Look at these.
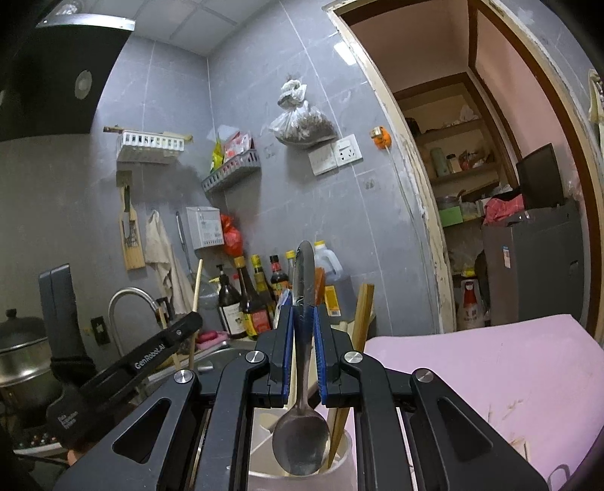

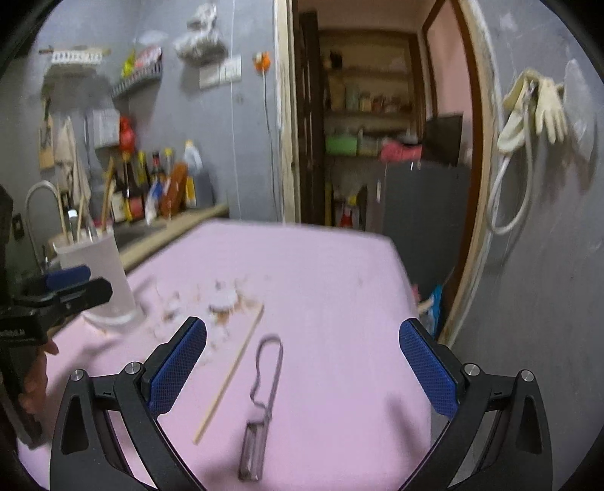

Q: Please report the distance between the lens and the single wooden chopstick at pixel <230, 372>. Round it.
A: 20 cm
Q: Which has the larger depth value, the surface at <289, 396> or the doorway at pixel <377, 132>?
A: the doorway at pixel <377, 132>
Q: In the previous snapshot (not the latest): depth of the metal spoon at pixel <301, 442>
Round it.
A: 8 cm
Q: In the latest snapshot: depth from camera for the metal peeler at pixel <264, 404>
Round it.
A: 16 cm
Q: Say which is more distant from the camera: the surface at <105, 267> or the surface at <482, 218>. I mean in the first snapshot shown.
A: the surface at <482, 218>
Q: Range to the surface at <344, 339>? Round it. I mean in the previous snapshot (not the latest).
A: 10 cm
